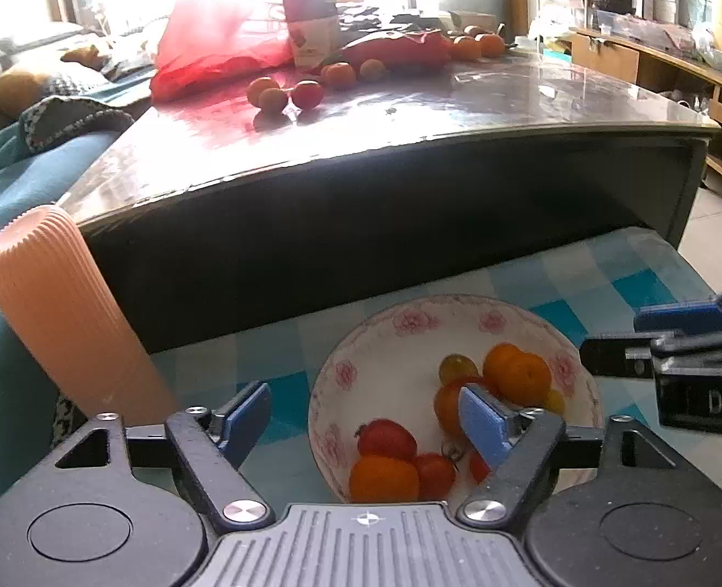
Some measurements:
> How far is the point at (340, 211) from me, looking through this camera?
Around 27.0 cm
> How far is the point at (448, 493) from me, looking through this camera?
Around 20.5 cm
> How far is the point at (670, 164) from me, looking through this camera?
Around 30.9 cm
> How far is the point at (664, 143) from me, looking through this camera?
Around 28.0 cm
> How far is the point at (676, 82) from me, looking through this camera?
Around 105.0 cm
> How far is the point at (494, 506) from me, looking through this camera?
Around 6.2 cm
